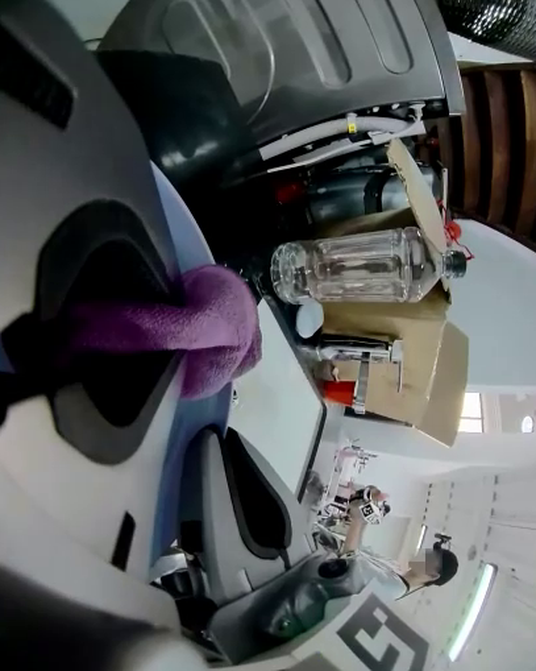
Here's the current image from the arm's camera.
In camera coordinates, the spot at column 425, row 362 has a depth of 13.7 in.
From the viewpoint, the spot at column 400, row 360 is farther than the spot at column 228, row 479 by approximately 8.8 in.
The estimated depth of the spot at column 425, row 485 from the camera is 111.4 in.
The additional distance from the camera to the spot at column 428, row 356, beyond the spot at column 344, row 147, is 2.6 in.
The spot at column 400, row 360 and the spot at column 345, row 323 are 5.3 in apart.
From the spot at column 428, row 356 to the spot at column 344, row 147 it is 17.3 in.
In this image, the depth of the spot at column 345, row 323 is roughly 15.8 in.
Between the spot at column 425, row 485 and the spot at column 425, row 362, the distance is 191.3 in.
